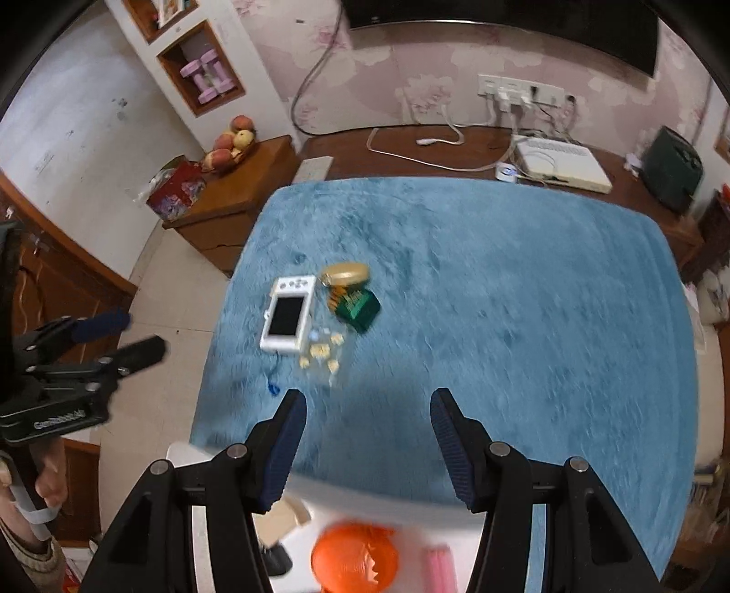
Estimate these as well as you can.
(1) What's the distance to the point at <387, 121> from the camera position?
Solution: 902 mm.
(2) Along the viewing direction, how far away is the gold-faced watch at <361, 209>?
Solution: Not in this picture.
(3) Looking at this photo, what's the depth of the wooden shelf at <456, 153>?
Solution: 780 mm.
(4) Locate the white bin and estimate the distance from the camera (mm).
Solution: <180, 454>, 201 mm
(5) How much distance separates the camera from the point at <300, 388>?
Solution: 281 mm.
